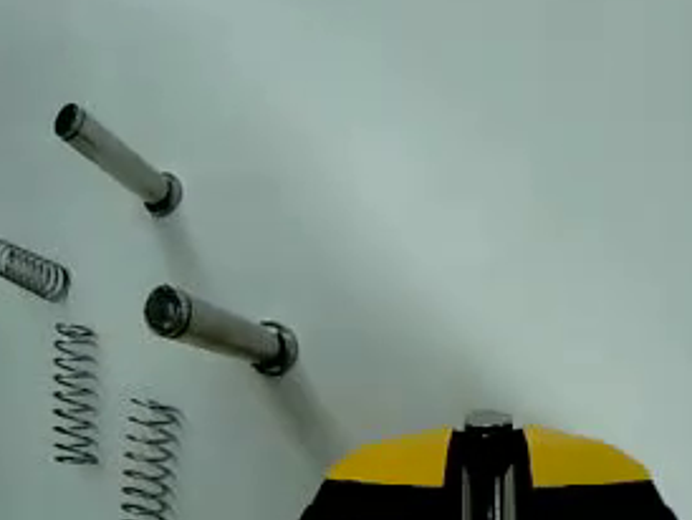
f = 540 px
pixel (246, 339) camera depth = 14.2cm
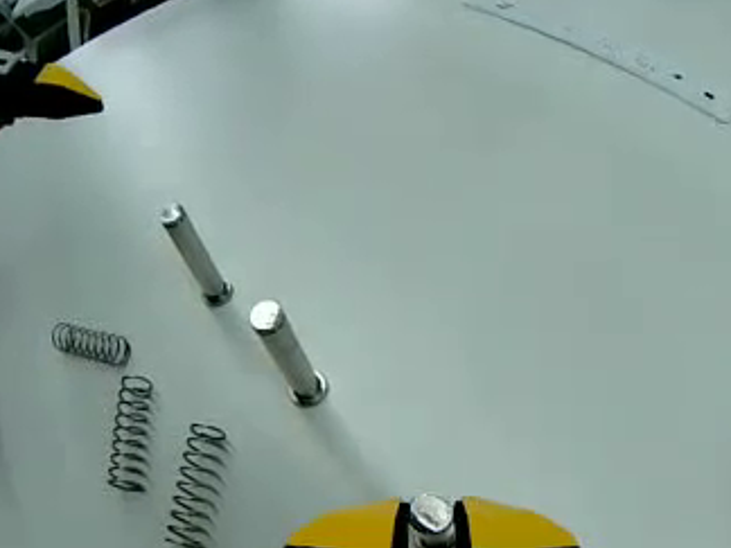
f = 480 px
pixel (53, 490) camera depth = 18.1cm
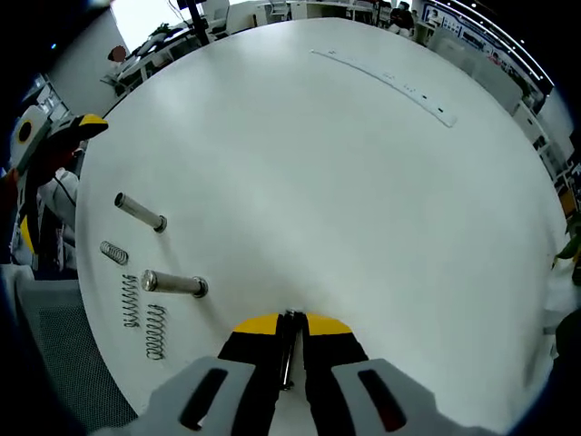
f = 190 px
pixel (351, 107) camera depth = 19.0cm
